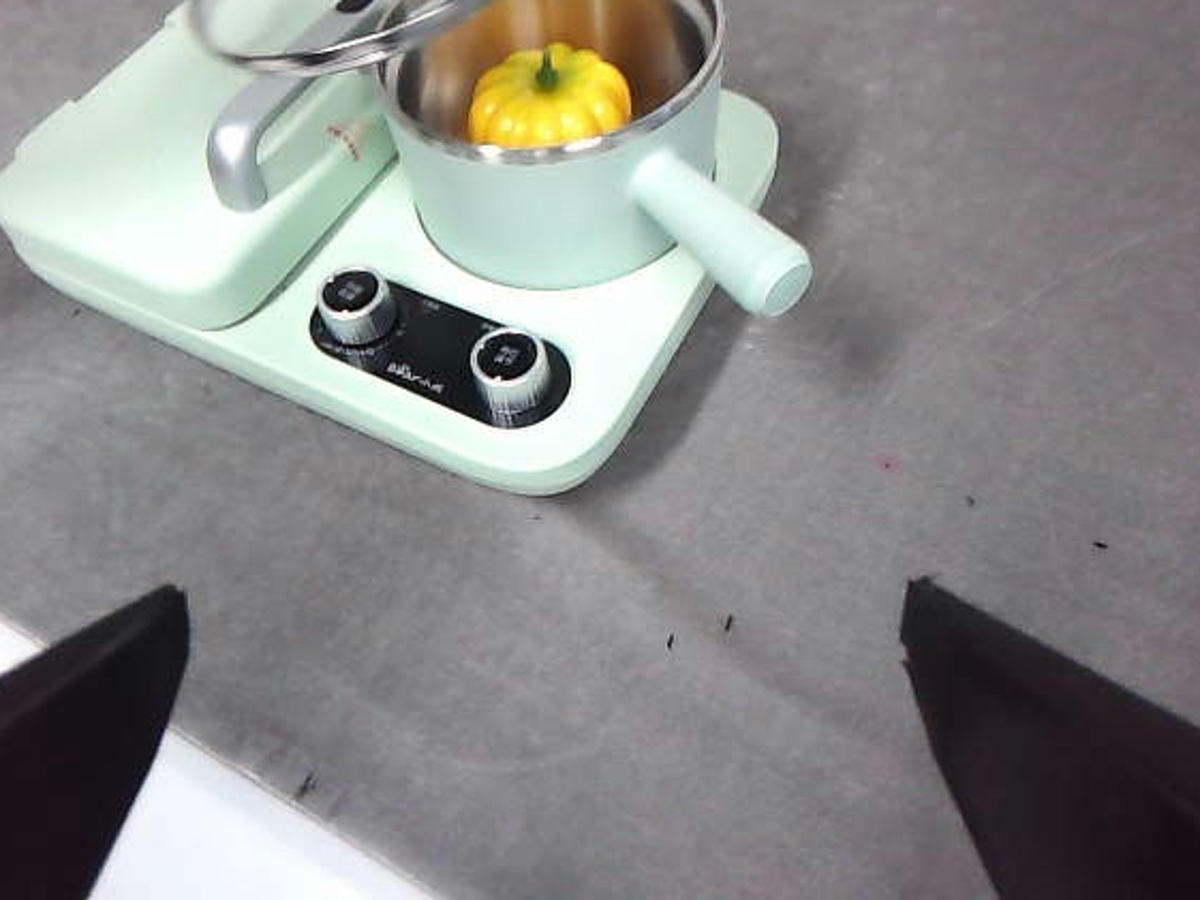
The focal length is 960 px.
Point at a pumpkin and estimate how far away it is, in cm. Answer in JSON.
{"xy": [548, 99], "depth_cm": 46.1}
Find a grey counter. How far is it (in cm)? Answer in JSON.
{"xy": [955, 411], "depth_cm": 45.9}
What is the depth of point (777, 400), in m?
0.474
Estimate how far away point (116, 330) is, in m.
0.549
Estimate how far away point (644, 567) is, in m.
0.431
